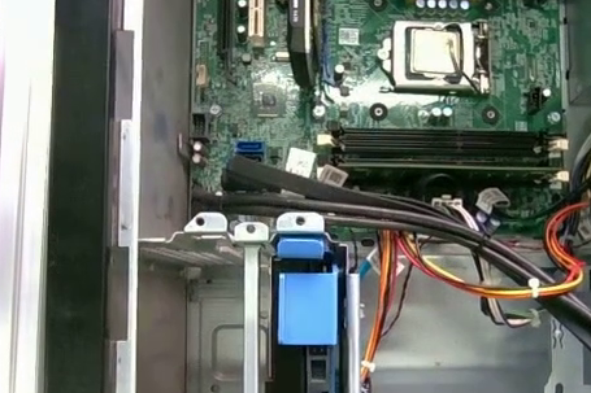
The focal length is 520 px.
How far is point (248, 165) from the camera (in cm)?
26.7
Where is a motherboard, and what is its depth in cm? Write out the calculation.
Location: (387, 73)
Edges: (192, 86), (561, 86)
Apparent size = 561 - 192 = 369 px
Physical size ~ 24.4 cm
Distance from the camera = focal length * physical size / apparent size = 520 * 24.4 / 369 = 34.4 cm
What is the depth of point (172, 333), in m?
0.299
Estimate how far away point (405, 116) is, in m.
0.337
